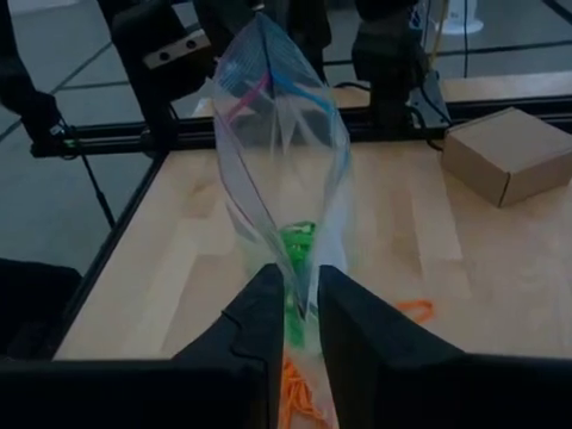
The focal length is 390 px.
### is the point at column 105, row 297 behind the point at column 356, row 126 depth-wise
No

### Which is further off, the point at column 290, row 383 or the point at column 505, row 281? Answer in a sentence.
As for the point at column 290, row 383 and the point at column 505, row 281, the farther away is the point at column 505, row 281.

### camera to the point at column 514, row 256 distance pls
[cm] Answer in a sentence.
Looking through the camera, the point at column 514, row 256 is about 41.6 cm away.

